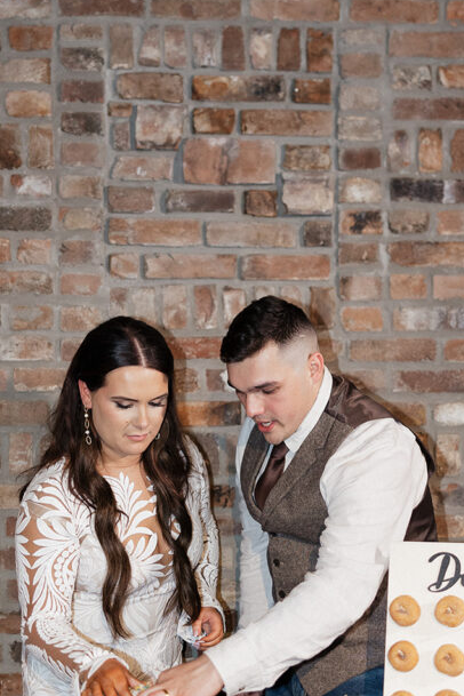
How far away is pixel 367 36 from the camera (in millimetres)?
2837

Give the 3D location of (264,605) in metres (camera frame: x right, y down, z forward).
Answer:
(0.08, 0.63, 2.42)

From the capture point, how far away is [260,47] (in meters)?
2.82

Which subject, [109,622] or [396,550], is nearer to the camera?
[396,550]

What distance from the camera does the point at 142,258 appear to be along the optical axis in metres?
2.79

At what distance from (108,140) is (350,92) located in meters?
0.68

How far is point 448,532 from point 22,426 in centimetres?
125

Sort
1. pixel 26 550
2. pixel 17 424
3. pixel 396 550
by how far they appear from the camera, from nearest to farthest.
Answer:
1. pixel 396 550
2. pixel 26 550
3. pixel 17 424

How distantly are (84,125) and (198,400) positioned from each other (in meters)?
0.82

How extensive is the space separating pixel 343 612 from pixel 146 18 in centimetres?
173

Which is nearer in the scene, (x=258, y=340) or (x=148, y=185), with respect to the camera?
(x=258, y=340)

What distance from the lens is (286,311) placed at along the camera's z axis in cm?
216

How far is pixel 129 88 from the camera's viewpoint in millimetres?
2790

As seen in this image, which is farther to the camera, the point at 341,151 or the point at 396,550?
the point at 341,151

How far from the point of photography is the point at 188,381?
110 inches

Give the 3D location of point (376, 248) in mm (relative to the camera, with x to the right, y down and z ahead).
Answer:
(404, -276, 2825)

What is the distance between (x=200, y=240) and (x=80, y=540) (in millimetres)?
977

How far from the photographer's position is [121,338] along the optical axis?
225cm

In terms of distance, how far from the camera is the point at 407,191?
2.83 meters

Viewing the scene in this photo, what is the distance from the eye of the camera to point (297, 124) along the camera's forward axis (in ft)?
9.27

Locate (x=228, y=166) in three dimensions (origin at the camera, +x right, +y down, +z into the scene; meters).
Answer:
(-0.01, -0.50, 2.81)

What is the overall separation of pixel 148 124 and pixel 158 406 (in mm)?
905

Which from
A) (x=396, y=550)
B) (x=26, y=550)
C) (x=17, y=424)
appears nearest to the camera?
(x=396, y=550)
